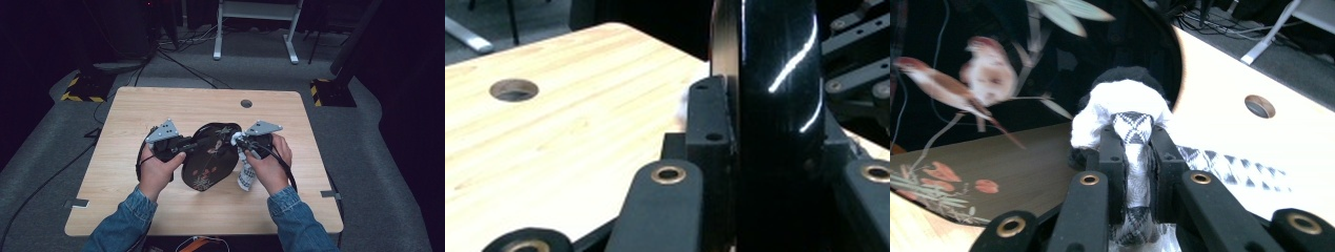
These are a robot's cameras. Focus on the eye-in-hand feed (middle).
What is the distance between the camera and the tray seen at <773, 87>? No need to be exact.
around 7 centimetres
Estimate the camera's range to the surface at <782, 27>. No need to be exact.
around 8 centimetres
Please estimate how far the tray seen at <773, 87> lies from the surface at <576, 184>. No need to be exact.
around 32 centimetres
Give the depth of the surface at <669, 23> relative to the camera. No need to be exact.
around 152 centimetres
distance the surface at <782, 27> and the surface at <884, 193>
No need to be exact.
around 4 centimetres
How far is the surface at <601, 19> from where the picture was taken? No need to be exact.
around 158 centimetres
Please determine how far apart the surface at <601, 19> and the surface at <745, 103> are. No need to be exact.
around 158 centimetres
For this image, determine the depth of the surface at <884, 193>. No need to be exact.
around 7 centimetres
